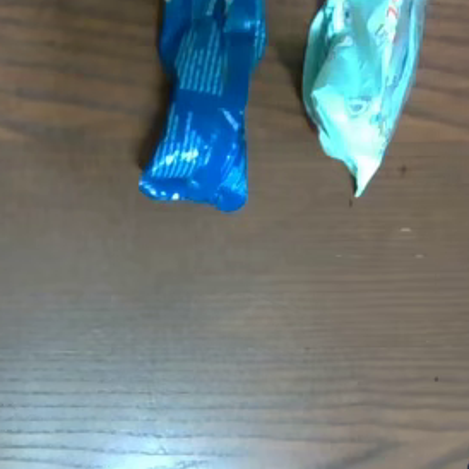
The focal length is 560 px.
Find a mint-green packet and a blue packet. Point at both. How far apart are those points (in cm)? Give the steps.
Mint-green packet: at (370, 17), depth ≈ 28.2 cm
Blue packet: at (214, 4), depth ≈ 28.0 cm
Offset in the image plane ≈ 8.0 cm
Depth offset = 28.2 − 28.0 = 0.2 cm
Straight-line distance = √(offset in the image plane² + depth offset²) = √(8.0² + 0.2²) = 8.0 cm
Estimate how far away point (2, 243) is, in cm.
29.6
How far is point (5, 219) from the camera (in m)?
0.30
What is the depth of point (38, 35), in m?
0.29
